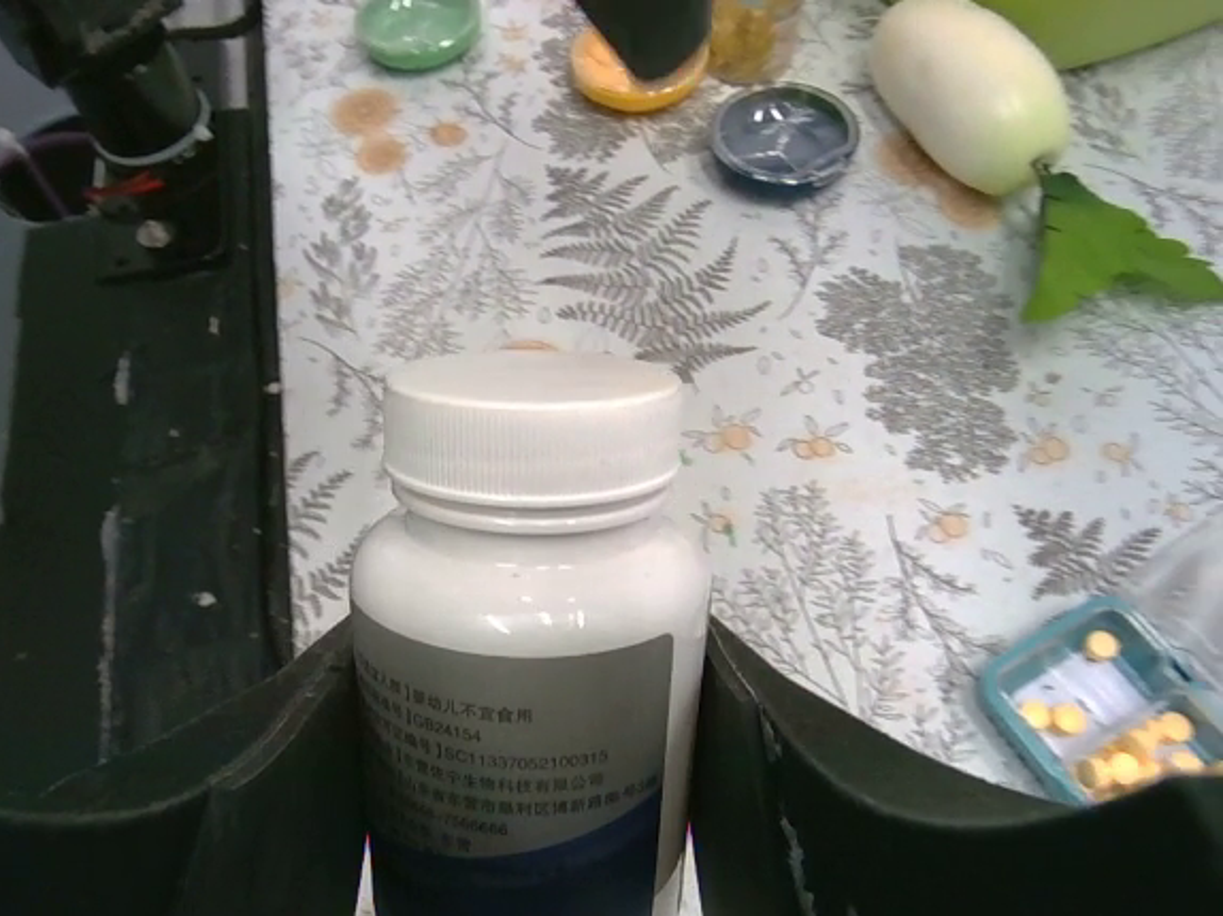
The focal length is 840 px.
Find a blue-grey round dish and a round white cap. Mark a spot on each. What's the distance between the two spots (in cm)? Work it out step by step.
Blue-grey round dish: at (785, 137), depth ≈ 42.5 cm
Round white cap: at (495, 427), depth ≈ 9.4 cm
Offset across the image ≈ 22.6 cm
Depth offset = 42.5 − 9.4 = 33.1 cm
Total distance = √(offset across the image² + depth offset²) = √(22.6² + 33.1²) = 40.1 cm
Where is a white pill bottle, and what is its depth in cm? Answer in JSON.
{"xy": [529, 601], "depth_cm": 9.7}
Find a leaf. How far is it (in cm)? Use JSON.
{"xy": [1098, 243], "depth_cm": 35.3}
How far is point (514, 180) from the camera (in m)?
0.444
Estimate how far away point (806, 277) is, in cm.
39.9
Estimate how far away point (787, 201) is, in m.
0.423
